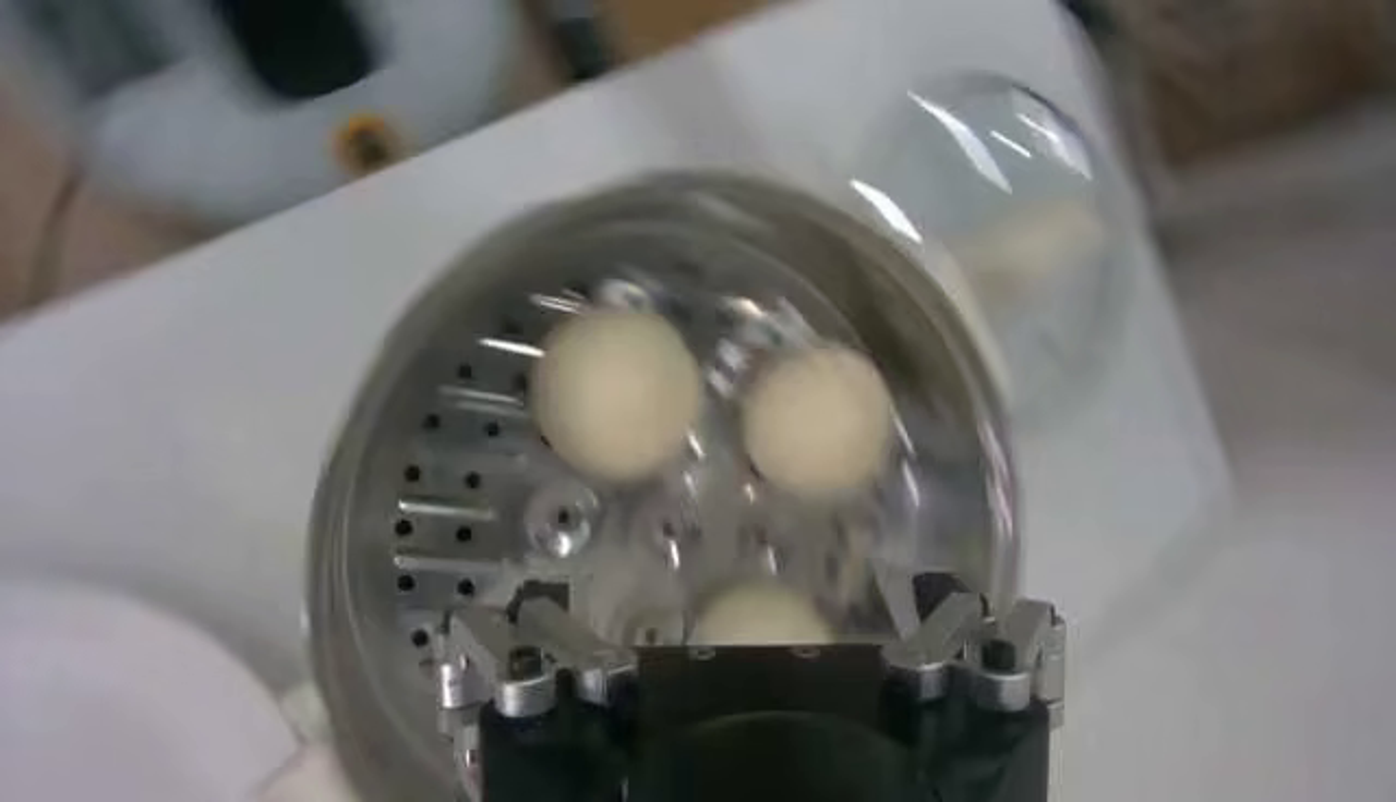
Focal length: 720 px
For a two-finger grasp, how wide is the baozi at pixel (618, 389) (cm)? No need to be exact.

About 7 centimetres

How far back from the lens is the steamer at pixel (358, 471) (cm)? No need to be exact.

About 28 centimetres

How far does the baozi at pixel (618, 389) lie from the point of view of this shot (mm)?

About 292 millimetres

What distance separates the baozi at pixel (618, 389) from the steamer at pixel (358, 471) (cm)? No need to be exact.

About 11 centimetres

